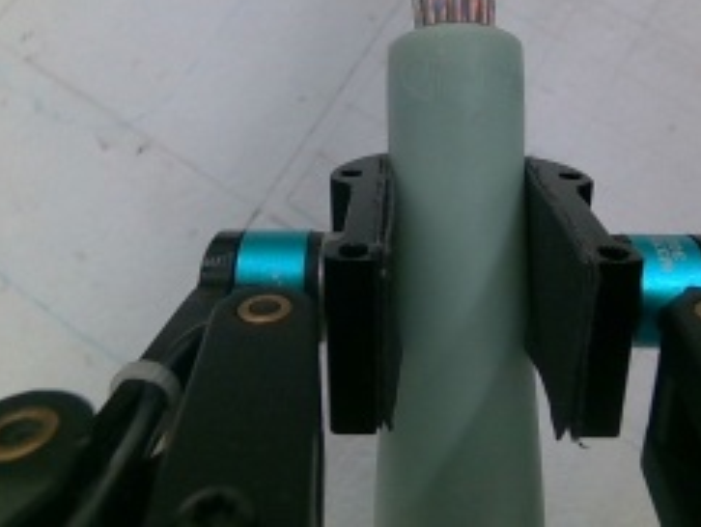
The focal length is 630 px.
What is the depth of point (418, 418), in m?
0.09
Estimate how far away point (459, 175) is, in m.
0.09
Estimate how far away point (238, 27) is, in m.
0.23
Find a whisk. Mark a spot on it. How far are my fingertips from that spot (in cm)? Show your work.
Where the fingertips would meet: at (448, 221), depth ≈ 11.4 cm
Whisk: at (459, 447), depth ≈ 8.6 cm
Ahead = object depth - fingertip depth = 8.6 - 11.4 = -2.8 cm
Right of the fingertips ≈ -0.1 cm
Down from the fingertips ≈ 2.9 cm
Distance = √(ahead² + right² + down²) = √((-2.8)² + (-0.1)² + 2.9²) = 4.0 cm
